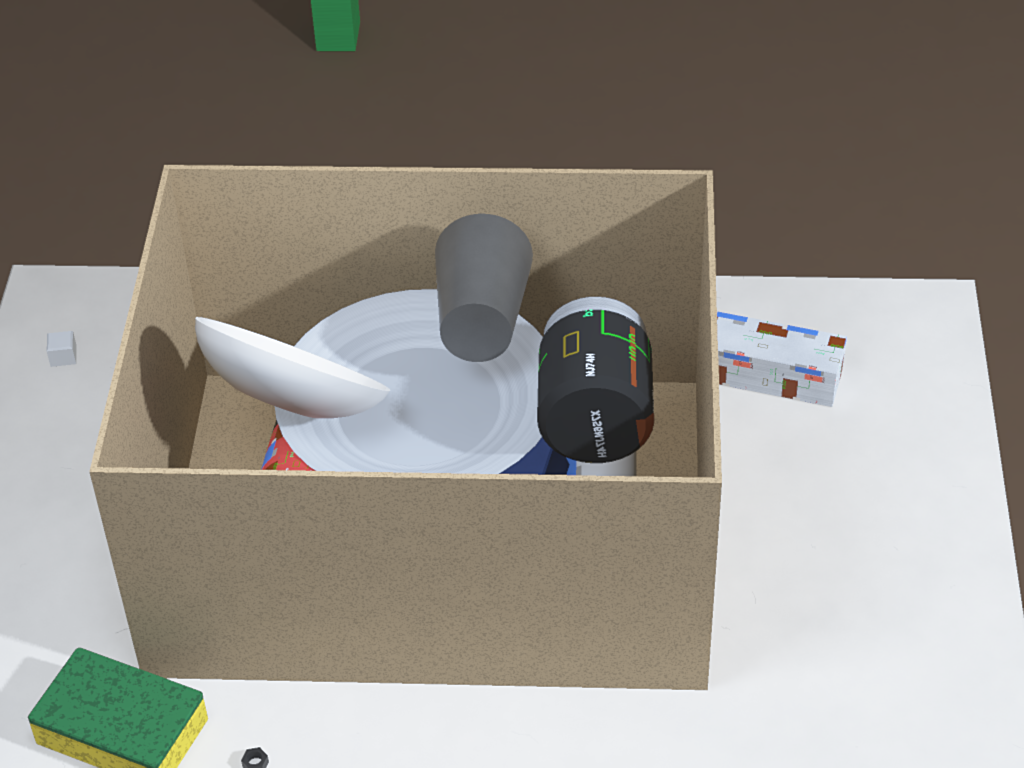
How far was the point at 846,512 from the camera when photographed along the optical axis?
159.6 cm

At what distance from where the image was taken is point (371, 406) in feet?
4.784

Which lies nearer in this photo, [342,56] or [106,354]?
[106,354]

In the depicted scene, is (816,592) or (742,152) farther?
(742,152)

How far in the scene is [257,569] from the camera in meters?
1.412

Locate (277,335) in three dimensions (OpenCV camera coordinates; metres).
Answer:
(-0.185, -0.038, 1.672)

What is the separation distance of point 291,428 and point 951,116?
1867mm

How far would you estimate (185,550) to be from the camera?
140.1 cm

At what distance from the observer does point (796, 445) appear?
164.5cm

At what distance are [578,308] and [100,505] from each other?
352 mm

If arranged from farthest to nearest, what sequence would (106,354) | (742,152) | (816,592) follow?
(742,152) > (106,354) > (816,592)

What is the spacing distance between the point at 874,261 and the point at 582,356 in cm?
156.2

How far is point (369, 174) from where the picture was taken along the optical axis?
5.079ft

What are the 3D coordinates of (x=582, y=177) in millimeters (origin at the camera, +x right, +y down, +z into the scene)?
(51, -150, 1541)

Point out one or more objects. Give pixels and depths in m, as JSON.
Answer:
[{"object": "sponge", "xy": [117, 714], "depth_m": 1.447}, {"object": "plate", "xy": [423, 397], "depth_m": 1.531}]

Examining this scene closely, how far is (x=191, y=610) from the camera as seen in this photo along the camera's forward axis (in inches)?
56.99

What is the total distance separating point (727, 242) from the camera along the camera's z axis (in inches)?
116.05

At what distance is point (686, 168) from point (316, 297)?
149.5 cm
